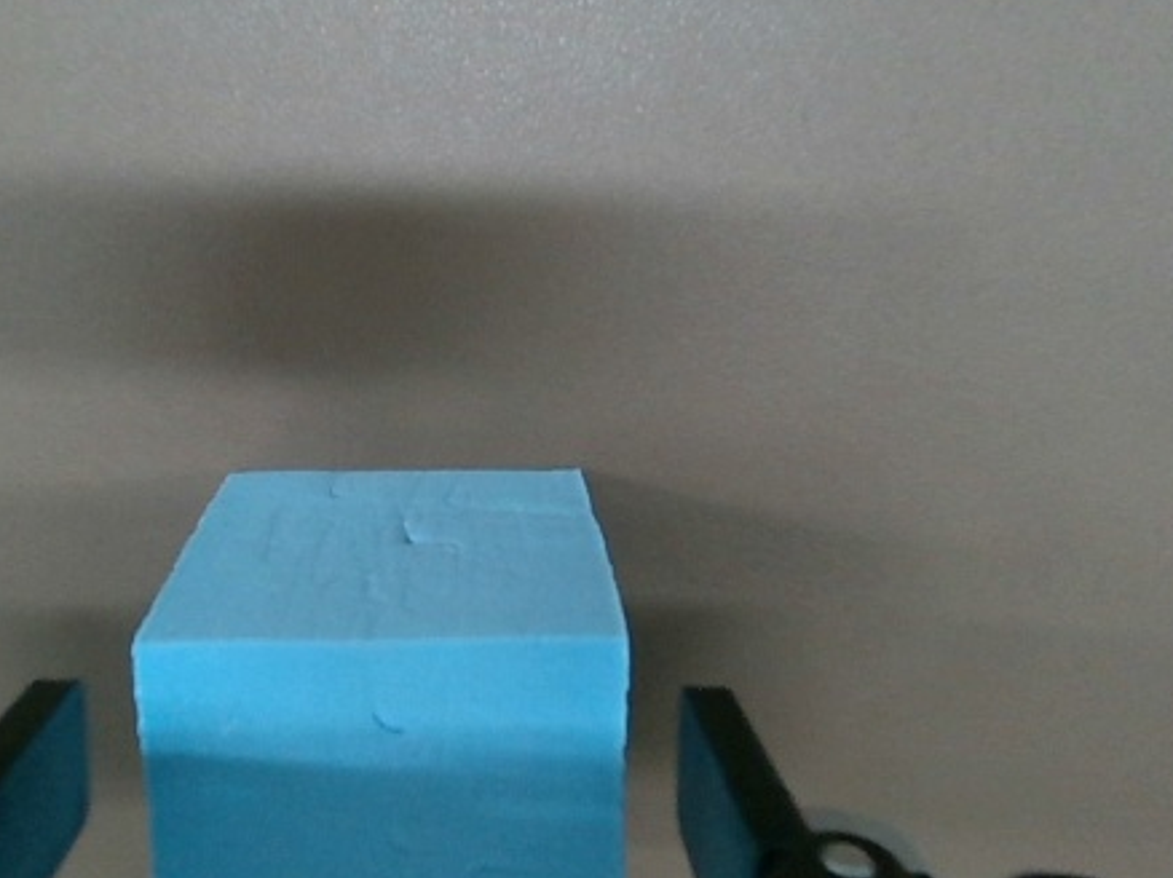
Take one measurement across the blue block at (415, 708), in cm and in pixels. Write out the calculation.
Actual span ≈ 5.9 cm
Edge pixels: (135, 708), (628, 708)
Apparent span = 628 − 135 = 493 px
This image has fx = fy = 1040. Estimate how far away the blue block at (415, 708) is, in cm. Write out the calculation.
Distance from the camera = focal length × actual span / apparent span = 1040 × 5.9 / 493 = 12.4 cm
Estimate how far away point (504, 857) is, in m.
0.13
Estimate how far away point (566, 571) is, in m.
0.14
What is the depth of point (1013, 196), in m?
0.17
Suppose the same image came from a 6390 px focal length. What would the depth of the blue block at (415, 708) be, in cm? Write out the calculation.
Distance from the camera = focal length × actual span / apparent span = 6390 × 5.9 / 493 = 76.5 cm
